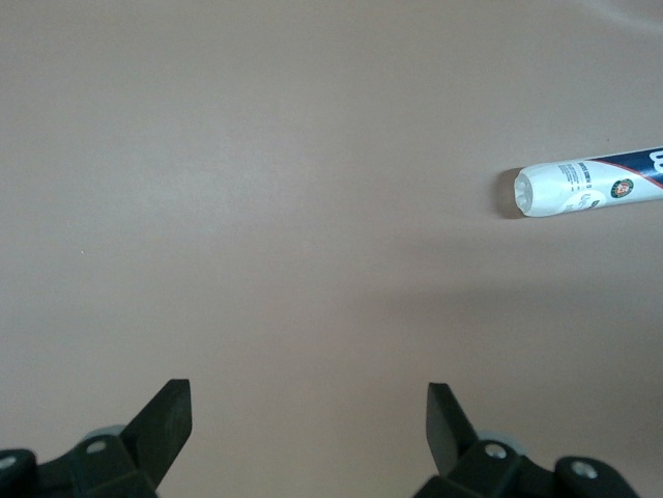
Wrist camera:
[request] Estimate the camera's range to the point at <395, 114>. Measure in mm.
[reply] 600 mm
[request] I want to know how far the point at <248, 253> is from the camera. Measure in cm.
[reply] 62.4 cm
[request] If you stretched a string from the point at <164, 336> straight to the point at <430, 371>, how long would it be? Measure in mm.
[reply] 430 mm
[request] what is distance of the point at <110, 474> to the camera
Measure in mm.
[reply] 91 mm
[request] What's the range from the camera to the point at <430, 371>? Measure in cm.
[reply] 64.2 cm
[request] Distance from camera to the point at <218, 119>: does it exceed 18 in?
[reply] yep
